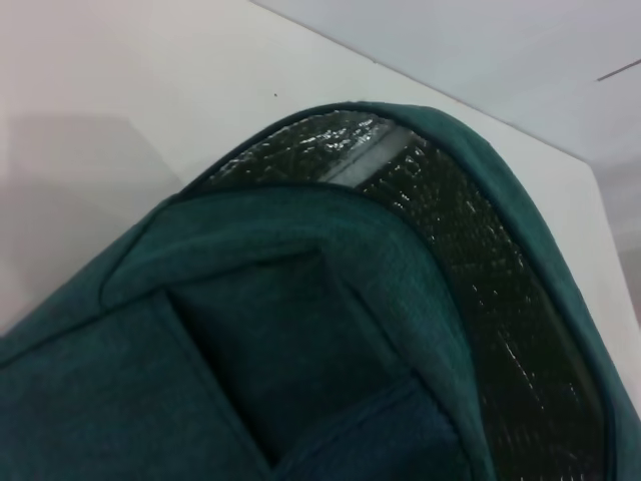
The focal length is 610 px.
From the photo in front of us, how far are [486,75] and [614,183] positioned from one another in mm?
503

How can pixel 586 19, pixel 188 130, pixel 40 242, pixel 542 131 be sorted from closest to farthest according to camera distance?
pixel 40 242 < pixel 188 130 < pixel 586 19 < pixel 542 131

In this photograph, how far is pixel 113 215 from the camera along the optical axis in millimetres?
307

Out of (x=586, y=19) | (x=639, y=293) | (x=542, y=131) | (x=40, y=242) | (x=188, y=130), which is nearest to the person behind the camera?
(x=40, y=242)

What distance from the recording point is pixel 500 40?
1.742 feet

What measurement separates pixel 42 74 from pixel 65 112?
21mm

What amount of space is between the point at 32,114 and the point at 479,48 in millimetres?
390

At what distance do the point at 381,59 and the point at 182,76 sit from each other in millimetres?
229

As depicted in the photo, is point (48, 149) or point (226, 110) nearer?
point (48, 149)

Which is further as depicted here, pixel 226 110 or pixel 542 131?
pixel 542 131

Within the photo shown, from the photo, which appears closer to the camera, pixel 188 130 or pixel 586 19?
pixel 188 130

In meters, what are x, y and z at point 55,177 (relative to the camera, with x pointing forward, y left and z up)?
(0.291, 0.122, 0.031)

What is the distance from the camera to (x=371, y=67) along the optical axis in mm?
535

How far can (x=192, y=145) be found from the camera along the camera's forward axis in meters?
0.359

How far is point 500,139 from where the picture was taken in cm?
70.3

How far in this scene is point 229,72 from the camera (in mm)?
402

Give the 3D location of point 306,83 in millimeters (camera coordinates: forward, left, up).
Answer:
(459, 5, 120)

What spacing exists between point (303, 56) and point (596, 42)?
0.902ft

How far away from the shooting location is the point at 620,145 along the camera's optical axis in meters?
0.816

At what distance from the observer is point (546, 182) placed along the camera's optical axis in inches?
30.40

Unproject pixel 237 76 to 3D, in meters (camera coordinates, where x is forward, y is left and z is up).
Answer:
(0.406, 0.050, 0.111)

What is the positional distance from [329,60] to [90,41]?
0.693 ft

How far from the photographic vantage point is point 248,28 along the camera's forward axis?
0.429 meters
